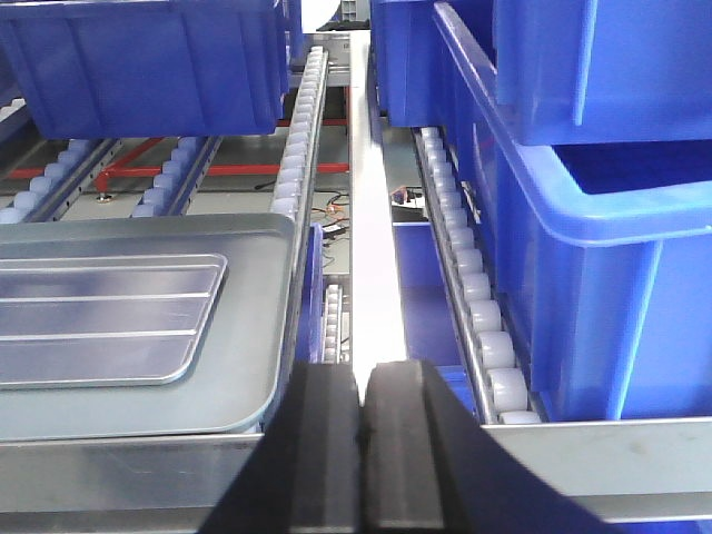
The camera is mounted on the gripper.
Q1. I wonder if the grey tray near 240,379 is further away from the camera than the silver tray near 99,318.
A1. Nope.

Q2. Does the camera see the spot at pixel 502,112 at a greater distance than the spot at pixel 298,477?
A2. Yep.

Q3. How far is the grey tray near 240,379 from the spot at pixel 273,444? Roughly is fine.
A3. Approximately 27 cm.

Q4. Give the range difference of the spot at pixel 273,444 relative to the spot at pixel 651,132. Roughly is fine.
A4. Approximately -24 cm.

